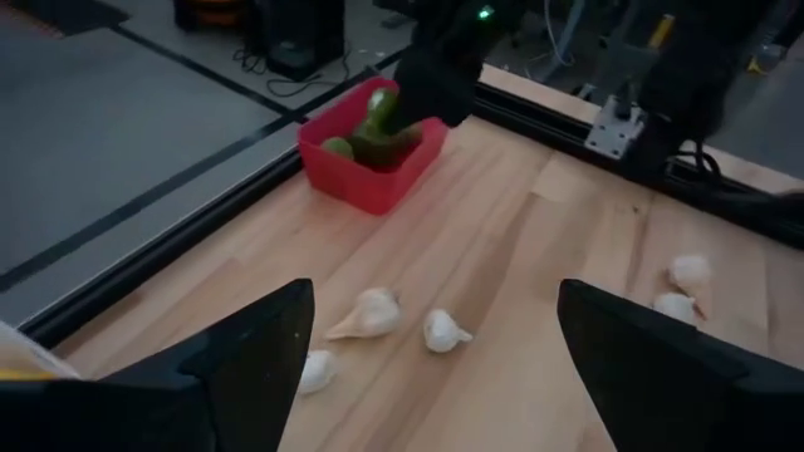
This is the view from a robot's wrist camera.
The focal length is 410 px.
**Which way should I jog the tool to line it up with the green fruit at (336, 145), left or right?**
left

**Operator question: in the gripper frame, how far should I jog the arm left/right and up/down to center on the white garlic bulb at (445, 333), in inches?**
0.9 to the right, 5.6 down

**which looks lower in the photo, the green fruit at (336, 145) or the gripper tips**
the gripper tips

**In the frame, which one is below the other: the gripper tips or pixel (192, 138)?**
the gripper tips

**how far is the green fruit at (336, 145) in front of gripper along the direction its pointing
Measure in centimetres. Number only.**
35.8

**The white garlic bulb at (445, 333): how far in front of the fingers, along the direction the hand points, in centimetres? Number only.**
19.3

